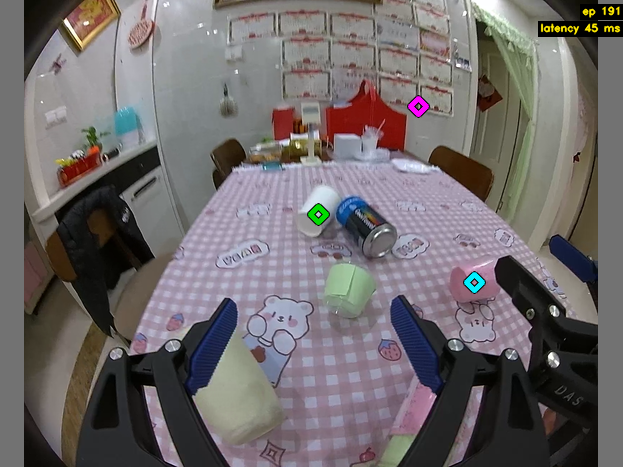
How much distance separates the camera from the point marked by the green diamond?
37.9 centimeters
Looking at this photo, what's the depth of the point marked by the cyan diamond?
23.5 centimeters
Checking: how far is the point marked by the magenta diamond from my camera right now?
106.1 centimeters
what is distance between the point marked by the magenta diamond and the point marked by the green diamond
120.9 centimeters
